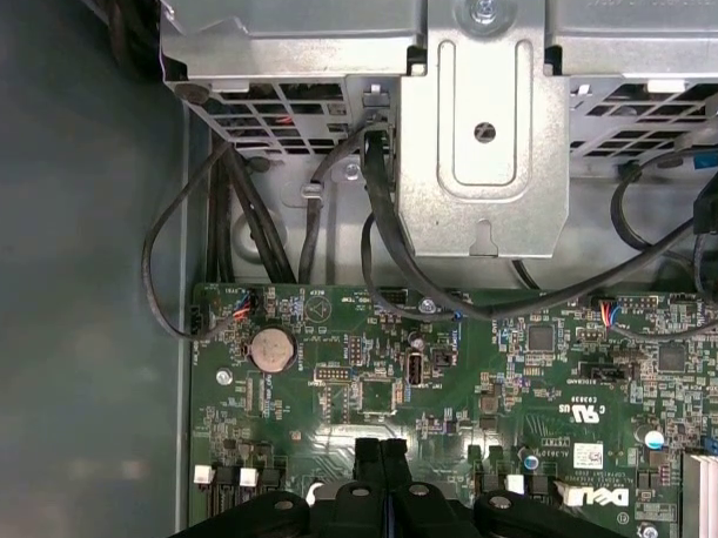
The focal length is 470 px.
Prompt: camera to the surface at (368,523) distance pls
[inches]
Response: around 3.7 inches

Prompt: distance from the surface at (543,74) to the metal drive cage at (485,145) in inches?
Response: around 1.0 inches

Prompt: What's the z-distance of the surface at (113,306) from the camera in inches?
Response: around 6.3 inches

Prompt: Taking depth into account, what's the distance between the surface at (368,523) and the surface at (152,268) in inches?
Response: around 5.4 inches

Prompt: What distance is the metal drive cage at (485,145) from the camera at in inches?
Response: around 5.3 inches

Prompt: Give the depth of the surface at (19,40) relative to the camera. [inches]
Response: around 4.6 inches

